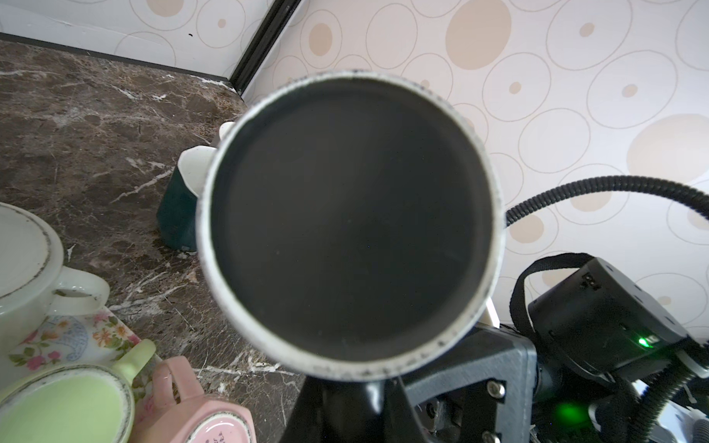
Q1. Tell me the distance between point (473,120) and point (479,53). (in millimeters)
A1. ~106 mm

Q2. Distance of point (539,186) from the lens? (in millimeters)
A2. ~496 mm

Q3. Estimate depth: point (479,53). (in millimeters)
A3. ~470 mm

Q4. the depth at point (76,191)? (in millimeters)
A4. ~276 mm

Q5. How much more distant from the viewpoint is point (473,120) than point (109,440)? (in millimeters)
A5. ~364 mm

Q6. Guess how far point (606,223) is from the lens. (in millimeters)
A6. ~475 mm

